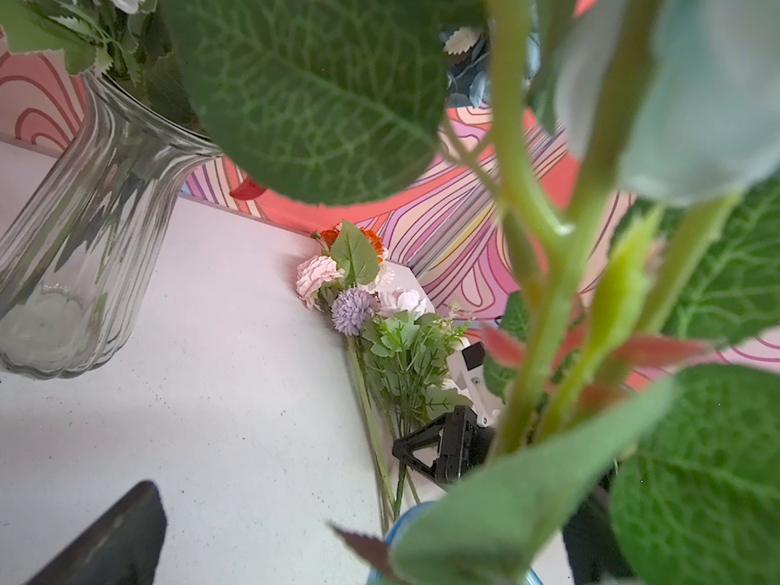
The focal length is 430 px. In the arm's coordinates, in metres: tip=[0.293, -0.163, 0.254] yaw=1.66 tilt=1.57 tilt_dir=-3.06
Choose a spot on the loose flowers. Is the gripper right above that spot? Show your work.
Loose flowers: at (363, 297)
Spot straight below the gripper: (362, 505)
Error right in the picture ~ 0.124 m
Error up in the picture ~ 0.402 m
Picture right, in the arm's axes = (cos(yaw), sin(yaw)) = (cos(1.66), sin(1.66)) = (-0.089, 0.996)
Picture up, in the arm's axes = (-sin(yaw), cos(yaw)) = (-0.996, -0.089)
Move = error right * picture right + error up * picture up = 0.124 * (-0.089, 0.996) + 0.402 * (-0.996, -0.089) = (-0.411, 0.088) m
New position = tip + move = (0.293, -0.163) + (-0.411, 0.088) = (-0.118, -0.075) m
Length of the move = sqrt((-0.411)**2 + 0.088**2) = 0.420 m
Lined up (within 0.02 m)? 0.420 >= 0.02, so no
